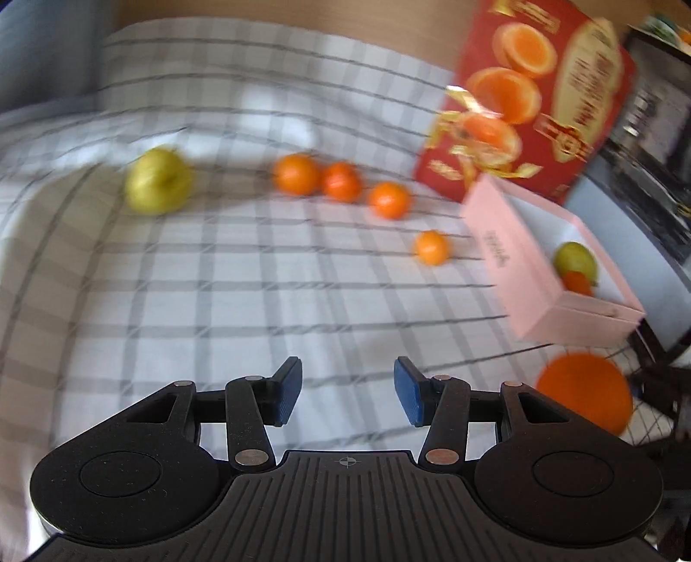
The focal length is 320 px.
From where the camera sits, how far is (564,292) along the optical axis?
21.7cm

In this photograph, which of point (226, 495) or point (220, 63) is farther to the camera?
point (220, 63)

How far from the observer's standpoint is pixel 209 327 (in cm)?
19.1

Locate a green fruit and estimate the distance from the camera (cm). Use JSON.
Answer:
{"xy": [576, 257], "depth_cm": 32.5}

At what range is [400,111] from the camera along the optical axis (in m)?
0.389

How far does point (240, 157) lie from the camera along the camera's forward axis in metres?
0.295

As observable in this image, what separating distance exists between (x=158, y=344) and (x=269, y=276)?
9.5 centimetres

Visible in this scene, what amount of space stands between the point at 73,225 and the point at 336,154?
0.278 meters

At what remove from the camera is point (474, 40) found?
0.897 ft

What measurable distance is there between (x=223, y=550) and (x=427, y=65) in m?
0.471

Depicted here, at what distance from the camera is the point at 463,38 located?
321 millimetres

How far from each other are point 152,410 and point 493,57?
42.8cm

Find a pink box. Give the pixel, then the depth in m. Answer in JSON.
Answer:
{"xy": [513, 255], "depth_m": 0.280}

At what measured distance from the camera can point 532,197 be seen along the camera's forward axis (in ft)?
1.201

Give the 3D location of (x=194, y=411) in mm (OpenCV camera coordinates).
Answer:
(-42, 34, 77)

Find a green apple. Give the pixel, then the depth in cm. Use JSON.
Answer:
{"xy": [157, 182], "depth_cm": 21.2}

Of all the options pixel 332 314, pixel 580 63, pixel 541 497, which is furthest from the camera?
pixel 580 63

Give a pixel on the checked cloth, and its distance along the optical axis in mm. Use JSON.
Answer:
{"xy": [216, 281], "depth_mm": 217}

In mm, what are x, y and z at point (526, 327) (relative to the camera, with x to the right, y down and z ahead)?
(158, 36, 251)

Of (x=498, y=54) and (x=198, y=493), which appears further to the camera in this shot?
(x=498, y=54)

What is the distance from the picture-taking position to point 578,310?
235 mm
